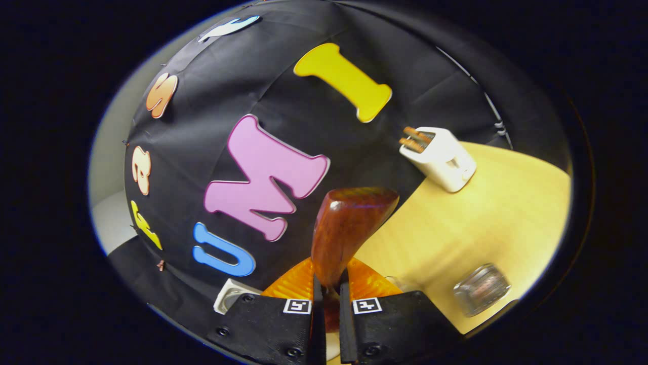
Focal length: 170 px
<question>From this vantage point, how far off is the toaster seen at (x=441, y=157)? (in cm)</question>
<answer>31 cm</answer>
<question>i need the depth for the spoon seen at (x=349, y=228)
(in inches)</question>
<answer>3 in</answer>
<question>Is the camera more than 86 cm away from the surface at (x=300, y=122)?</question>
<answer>nope</answer>
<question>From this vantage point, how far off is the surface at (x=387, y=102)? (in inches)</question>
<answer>16 in</answer>
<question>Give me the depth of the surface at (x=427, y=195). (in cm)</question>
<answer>48 cm</answer>
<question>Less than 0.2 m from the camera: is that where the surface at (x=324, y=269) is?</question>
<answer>yep</answer>
